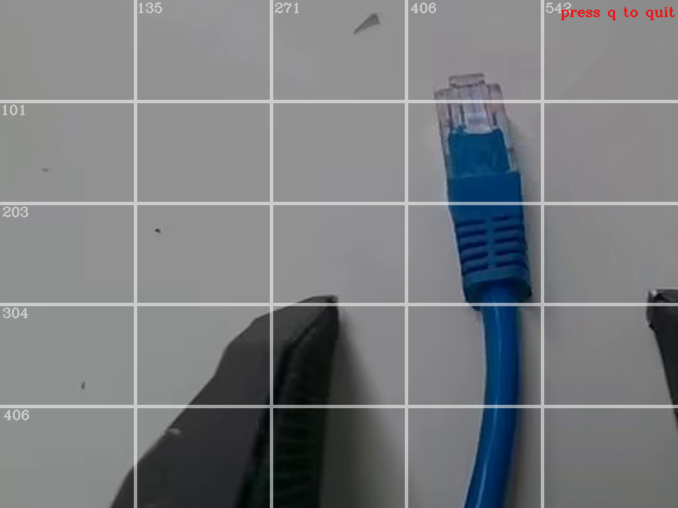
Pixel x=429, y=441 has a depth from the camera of 9.5 cm.
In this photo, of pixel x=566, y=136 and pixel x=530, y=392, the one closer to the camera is pixel x=530, y=392.
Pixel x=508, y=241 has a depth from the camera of 10.6 cm.
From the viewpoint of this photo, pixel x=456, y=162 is 11.4 cm away.
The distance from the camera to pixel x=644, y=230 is 11.1 cm.
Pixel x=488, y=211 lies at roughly 10.9 cm from the camera.
